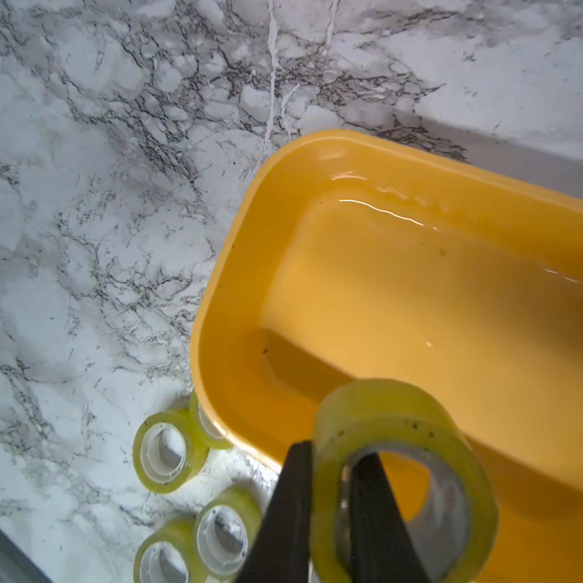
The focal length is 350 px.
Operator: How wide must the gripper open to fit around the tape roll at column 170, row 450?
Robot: Side to side, the width of the tape roll at column 170, row 450 is about 2.0 inches.
